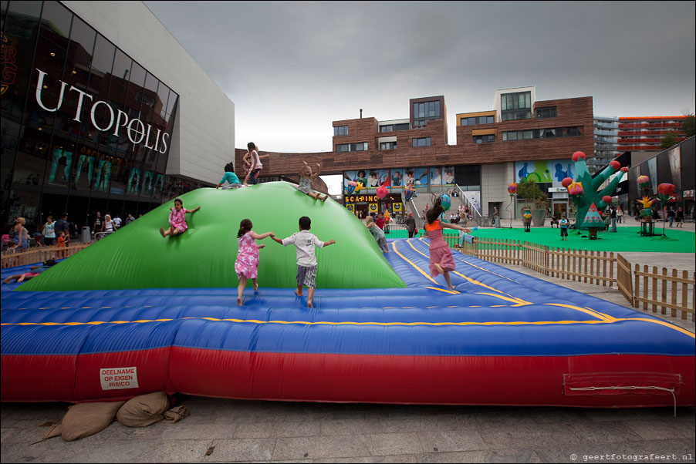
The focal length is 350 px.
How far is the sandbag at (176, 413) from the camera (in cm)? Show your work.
Edge pixels: (165, 419), (187, 408)
Physical size: about 19.2 cm
Size in the image = sqrt((187 - 165)^2 + (419 - 408)^2) = 25 px
Depth = focal length * physical size / size in the image = 350 * 19.2 / 25 = 268.8 cm
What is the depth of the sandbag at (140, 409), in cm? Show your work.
Edge pixels: (116, 416), (169, 405)
Physical size: about 41.0 cm
Size in the image = sqrt((169 - 116)^2 + (416 - 405)^2) = 54 px
Depth = focal length * physical size / size in the image = 350 * 41.0 / 54 = 265.7 cm
